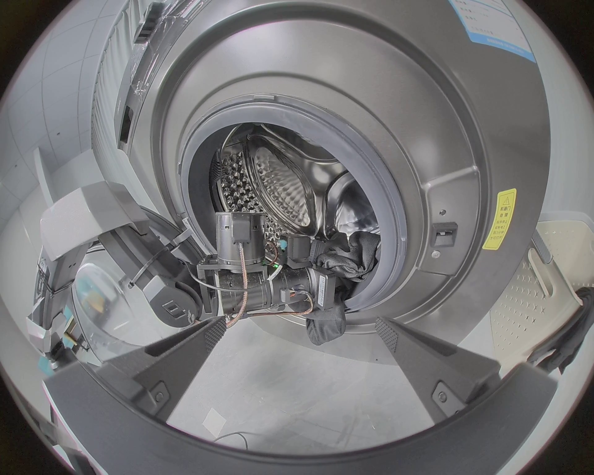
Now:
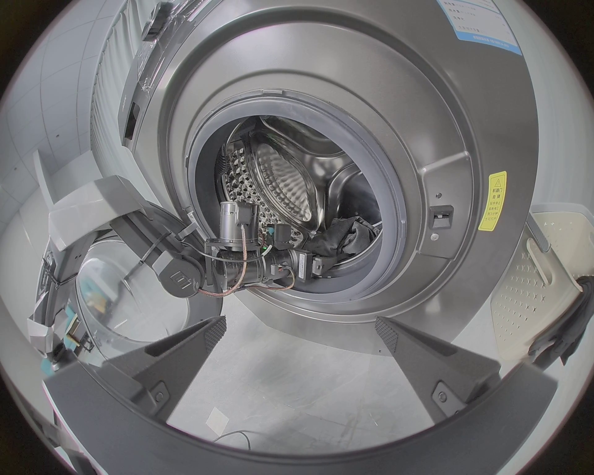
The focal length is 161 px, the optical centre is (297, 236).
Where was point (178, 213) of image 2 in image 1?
[172, 219]
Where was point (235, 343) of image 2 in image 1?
[232, 347]
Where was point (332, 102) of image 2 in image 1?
[329, 109]
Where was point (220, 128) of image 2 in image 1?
[211, 135]
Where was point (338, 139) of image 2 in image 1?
[335, 149]
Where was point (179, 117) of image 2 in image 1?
[172, 122]
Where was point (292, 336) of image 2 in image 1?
[289, 342]
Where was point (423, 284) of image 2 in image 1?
[422, 298]
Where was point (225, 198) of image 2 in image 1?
[221, 205]
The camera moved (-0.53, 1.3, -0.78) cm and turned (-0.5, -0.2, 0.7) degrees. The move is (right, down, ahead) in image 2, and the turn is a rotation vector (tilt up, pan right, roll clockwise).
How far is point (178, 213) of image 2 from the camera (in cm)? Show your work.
Same point in image 1: (172, 219)
Lens distortion: too large to triangulate
Depth ≈ 29.6 cm
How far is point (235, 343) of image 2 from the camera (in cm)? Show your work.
Same point in image 1: (232, 347)
Lens distortion: too large to triangulate
Depth ≈ 59.2 cm
